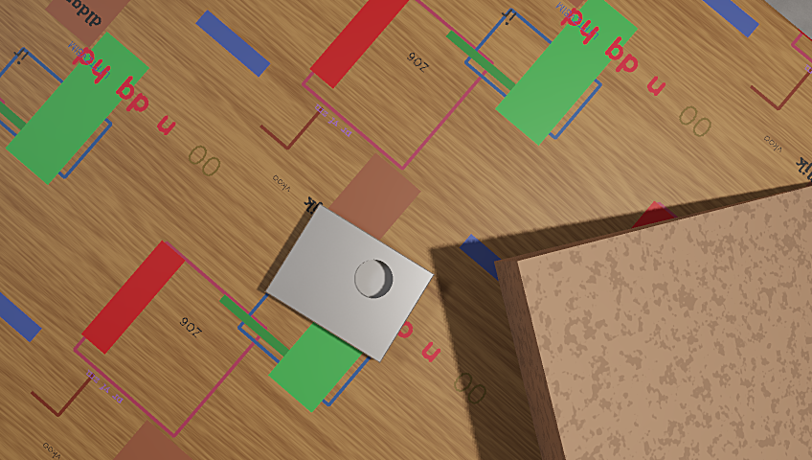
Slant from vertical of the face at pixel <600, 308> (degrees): 65
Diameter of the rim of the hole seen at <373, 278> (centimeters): 2
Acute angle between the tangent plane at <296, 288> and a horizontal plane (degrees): 0
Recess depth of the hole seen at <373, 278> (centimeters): 1
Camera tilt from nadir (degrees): 2
